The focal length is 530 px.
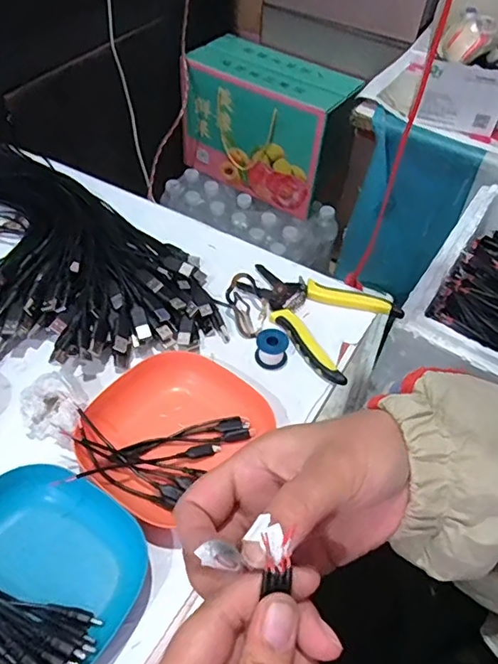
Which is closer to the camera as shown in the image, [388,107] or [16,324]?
[16,324]

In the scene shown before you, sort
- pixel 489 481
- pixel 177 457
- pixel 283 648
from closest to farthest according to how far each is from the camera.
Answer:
pixel 283 648 < pixel 489 481 < pixel 177 457

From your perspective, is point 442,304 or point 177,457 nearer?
point 177,457

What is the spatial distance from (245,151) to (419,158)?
0.40m

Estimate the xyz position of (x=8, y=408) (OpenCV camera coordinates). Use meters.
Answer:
(-0.206, 0.065, 0.455)

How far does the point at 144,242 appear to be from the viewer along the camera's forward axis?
582 millimetres

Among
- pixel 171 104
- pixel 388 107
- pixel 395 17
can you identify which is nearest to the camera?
pixel 388 107

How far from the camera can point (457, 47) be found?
2.552 feet

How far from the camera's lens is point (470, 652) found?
36.5 cm

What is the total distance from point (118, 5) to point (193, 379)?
2.744ft

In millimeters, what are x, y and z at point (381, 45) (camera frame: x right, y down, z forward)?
(236, -509, 947)

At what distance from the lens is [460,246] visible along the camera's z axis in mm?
658

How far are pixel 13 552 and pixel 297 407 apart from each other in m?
0.25

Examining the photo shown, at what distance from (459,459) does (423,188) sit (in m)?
0.65

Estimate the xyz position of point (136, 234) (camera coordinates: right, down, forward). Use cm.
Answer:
(-12.5, -10.7, 58.9)

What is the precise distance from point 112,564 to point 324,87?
873 mm

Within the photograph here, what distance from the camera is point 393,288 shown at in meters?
0.97

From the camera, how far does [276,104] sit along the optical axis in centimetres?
94.5

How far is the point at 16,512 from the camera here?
0.38 meters

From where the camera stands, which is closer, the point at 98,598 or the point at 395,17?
the point at 98,598

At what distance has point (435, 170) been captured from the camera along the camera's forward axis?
30.90 inches

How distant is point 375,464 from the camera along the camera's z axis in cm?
24.8

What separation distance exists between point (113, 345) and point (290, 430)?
25.2cm
